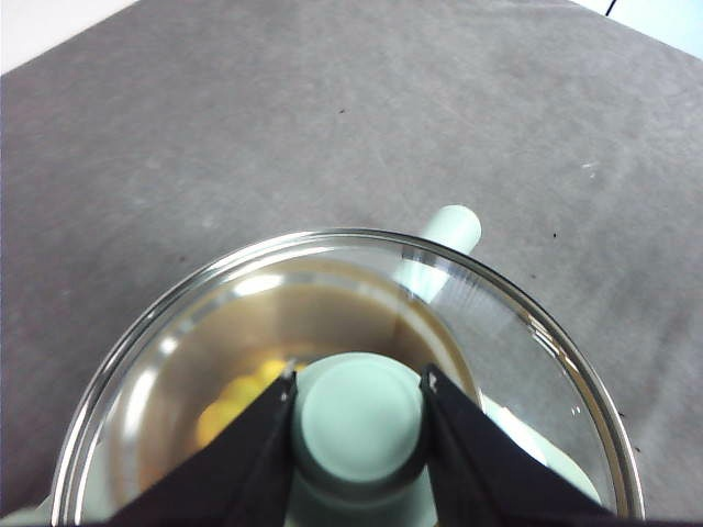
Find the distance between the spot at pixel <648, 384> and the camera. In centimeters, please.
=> About 38.3 cm
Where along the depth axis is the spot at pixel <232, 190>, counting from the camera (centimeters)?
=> About 44.3 cm
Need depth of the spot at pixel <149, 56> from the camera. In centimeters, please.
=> About 52.5 cm
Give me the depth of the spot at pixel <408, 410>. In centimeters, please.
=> About 10.4 cm
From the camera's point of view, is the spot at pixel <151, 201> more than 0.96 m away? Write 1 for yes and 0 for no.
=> 0
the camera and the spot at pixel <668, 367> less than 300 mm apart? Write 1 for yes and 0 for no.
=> 0
